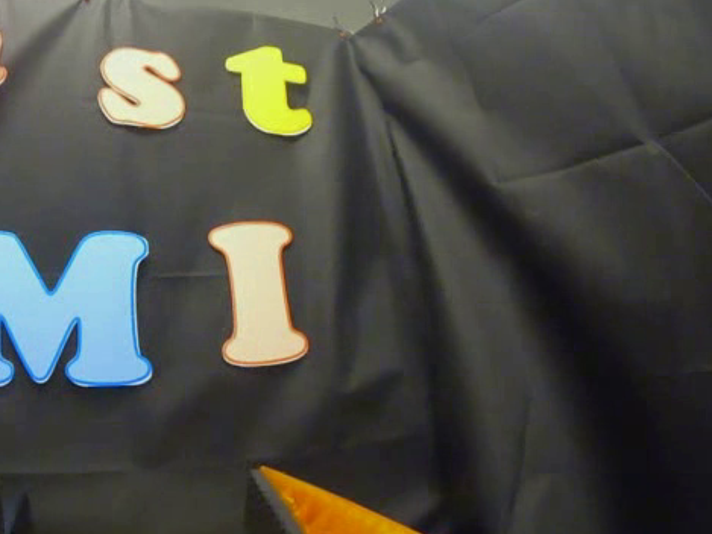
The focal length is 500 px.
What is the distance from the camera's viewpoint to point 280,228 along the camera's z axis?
3.080 feet

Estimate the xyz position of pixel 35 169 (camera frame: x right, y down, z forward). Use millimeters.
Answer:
(-555, -211, 718)

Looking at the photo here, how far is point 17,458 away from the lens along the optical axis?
1.934ft

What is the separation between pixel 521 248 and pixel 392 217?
305 mm

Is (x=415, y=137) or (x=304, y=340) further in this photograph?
(x=415, y=137)

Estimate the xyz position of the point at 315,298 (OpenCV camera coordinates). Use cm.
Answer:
(-7.8, 6.6, 93.4)

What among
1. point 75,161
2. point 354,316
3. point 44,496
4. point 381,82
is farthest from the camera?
point 381,82

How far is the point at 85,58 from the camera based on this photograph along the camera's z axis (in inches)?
32.98

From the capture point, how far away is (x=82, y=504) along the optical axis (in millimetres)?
623

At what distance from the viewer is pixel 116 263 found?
0.75m

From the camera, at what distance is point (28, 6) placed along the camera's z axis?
2.624ft

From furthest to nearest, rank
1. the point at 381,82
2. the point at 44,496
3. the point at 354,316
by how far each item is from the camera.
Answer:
1. the point at 381,82
2. the point at 354,316
3. the point at 44,496

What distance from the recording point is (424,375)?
101.9cm

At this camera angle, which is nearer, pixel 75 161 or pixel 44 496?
pixel 44 496

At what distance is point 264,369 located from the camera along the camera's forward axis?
847mm

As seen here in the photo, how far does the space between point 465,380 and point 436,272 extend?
253mm

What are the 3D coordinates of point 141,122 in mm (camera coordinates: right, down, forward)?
(-398, -331, 856)

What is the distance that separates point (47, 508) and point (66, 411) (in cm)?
20.0

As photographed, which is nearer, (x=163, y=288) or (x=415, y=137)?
(x=163, y=288)

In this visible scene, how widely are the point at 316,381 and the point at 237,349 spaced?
0.17 metres

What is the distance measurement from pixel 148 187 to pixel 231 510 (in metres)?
0.69

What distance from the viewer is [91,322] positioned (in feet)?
2.31

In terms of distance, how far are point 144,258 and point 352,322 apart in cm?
42.9
